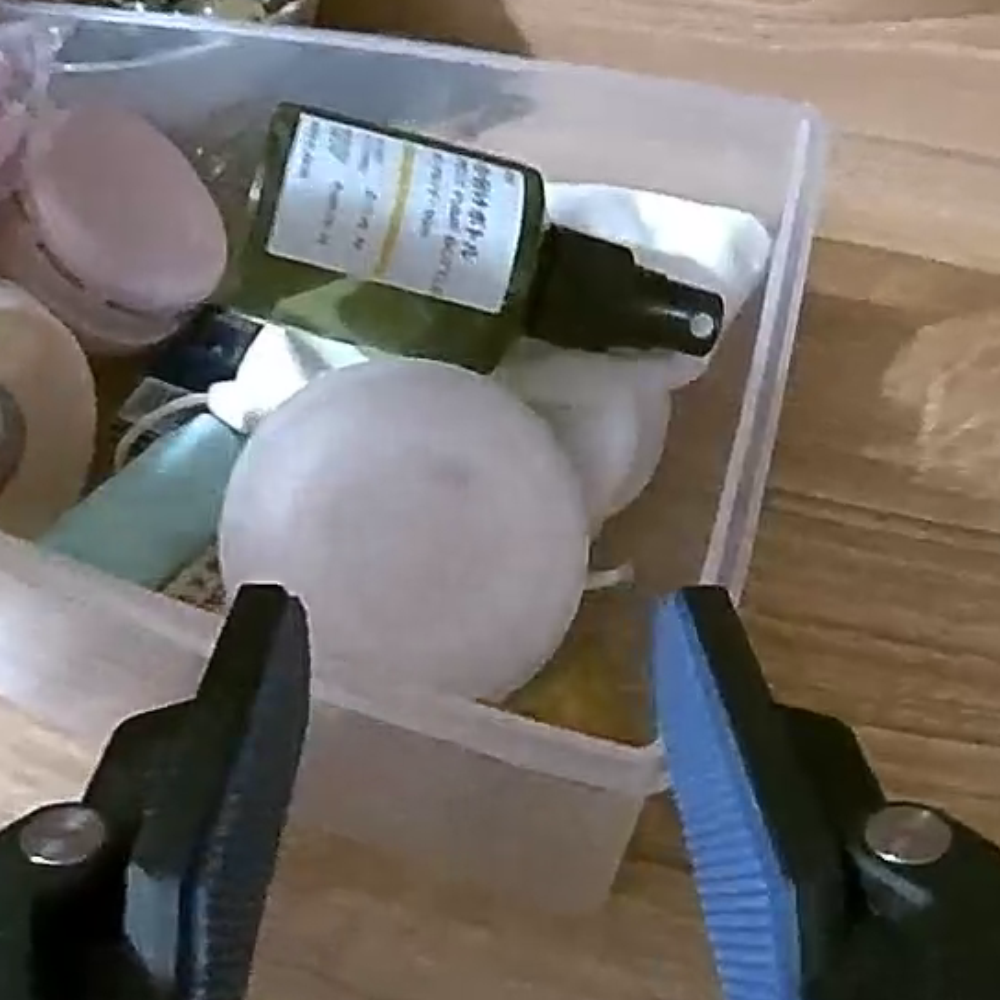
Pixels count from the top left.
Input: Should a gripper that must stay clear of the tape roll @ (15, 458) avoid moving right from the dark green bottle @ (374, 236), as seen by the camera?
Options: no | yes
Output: no
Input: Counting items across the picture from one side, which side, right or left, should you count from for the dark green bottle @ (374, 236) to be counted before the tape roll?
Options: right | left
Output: right
